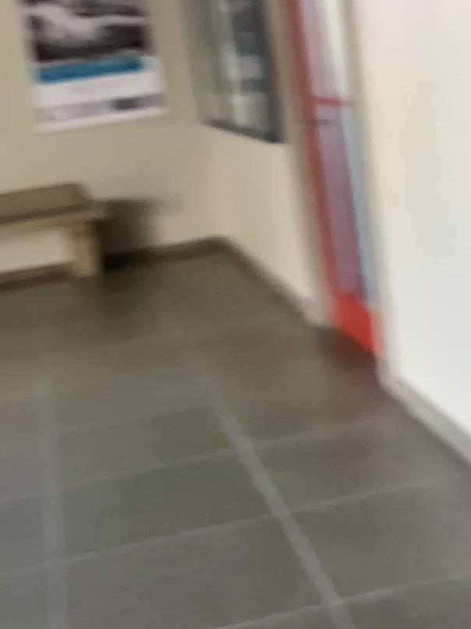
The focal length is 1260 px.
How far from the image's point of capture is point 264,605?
10.5 ft

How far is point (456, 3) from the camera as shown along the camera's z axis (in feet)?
11.1

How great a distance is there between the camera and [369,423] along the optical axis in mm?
4485

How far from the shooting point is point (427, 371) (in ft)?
14.1

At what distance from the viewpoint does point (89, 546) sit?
3772 mm

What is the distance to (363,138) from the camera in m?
4.61
